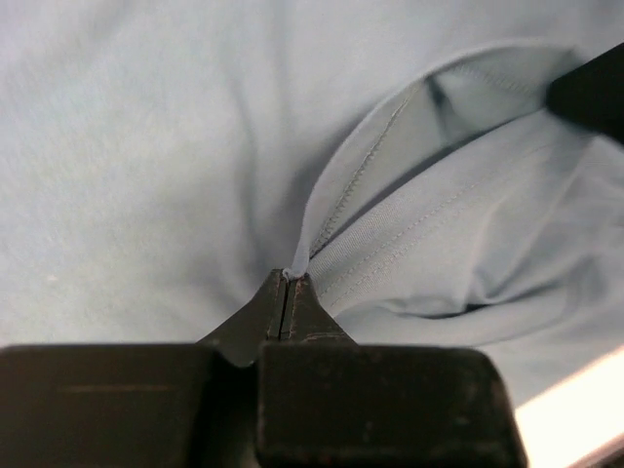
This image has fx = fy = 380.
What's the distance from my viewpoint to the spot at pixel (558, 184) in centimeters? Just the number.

21.8

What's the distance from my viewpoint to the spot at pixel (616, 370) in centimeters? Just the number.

29.9

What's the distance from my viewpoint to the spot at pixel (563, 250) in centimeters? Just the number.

23.7

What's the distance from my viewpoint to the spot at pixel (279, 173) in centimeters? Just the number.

19.9

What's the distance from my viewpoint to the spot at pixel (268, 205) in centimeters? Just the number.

20.2

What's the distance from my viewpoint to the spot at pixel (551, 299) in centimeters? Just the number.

24.8

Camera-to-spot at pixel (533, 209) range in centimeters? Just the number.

22.0

